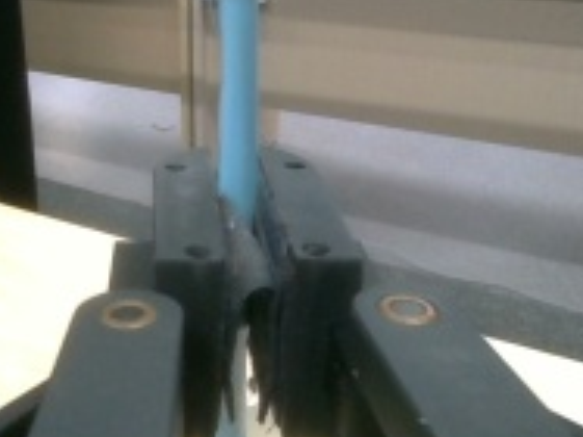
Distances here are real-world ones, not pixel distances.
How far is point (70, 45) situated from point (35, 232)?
1.389m

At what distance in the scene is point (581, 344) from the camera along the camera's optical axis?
57.95 inches

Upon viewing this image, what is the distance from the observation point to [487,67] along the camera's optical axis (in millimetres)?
1436

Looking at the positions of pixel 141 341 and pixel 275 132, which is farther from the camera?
pixel 275 132

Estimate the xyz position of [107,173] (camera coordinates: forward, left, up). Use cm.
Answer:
(207.8, 57.9, 14.0)

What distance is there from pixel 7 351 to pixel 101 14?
1.455 meters

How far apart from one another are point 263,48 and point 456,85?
0.438 metres

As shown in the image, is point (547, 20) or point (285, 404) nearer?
point (285, 404)

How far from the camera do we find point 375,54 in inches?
59.33

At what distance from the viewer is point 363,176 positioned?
6.813 feet

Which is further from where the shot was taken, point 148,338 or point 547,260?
point 547,260

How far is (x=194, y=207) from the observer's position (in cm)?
9.1

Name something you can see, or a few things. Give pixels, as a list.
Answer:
- toothbrush (232, 20)

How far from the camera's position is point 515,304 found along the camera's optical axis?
1.576m

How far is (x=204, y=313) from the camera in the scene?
0.080 meters

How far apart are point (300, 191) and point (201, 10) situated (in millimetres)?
1581

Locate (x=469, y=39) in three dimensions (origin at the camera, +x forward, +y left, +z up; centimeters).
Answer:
(142.1, -35.1, 36.3)

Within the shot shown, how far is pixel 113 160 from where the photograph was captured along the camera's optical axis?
2.169 metres
